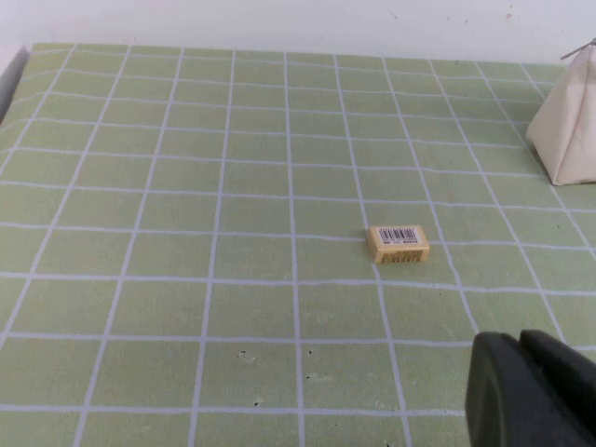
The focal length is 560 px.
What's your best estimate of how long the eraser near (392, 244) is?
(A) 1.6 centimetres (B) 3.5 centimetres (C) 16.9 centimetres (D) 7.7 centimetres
(B)
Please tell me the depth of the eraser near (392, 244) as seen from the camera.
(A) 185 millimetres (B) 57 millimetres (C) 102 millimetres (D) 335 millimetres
(D)
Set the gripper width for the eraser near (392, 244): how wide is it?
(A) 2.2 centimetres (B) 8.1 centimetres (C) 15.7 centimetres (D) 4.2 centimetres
(A)
